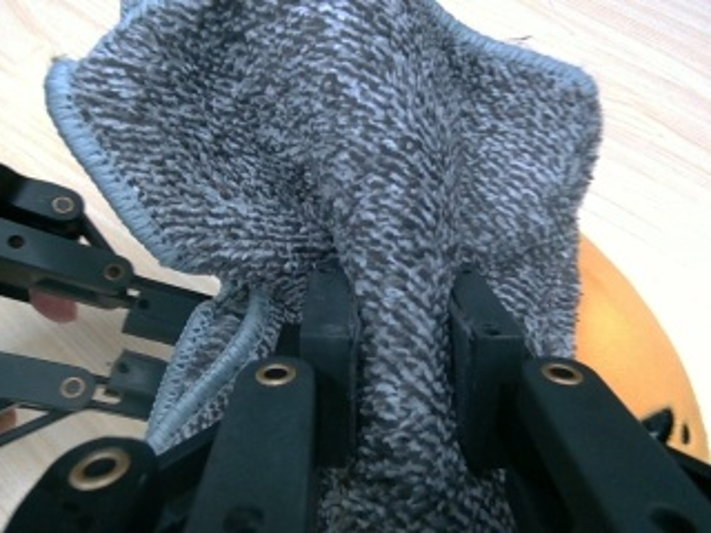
<question>Can you tell if the grey cloth near (381,145) is closer to the camera than the point at (7,183)?</question>
<answer>yes</answer>
<question>In three-dimensional space, how far apart are the point at (138,396) and the grey cloth near (381,145)? No need to be exact.</question>
<answer>around 11cm</answer>
<question>Work out how far the point at (641,145) is from the point at (696,174). No need to be exact.</question>
<answer>around 3cm</answer>
<question>What depth would a depth sensor at the camera report for the point at (696,174)? No need to be exact.</question>
<answer>around 27cm</answer>
<question>Distance of the point at (641,145) from the lens? No need to be exact.</question>
<answer>around 28cm</answer>
<question>Camera distance of the point at (158,229)? No need to be exact.</question>
<answer>around 9cm</answer>
<question>By how much does the camera's distance to the point at (61,38) exceed its distance to the point at (138,396)? No need to be exact.</question>
<answer>around 17cm</answer>
<question>What is the depth value of the point at (349,280)? No need to be exact.</question>
<answer>around 9cm</answer>
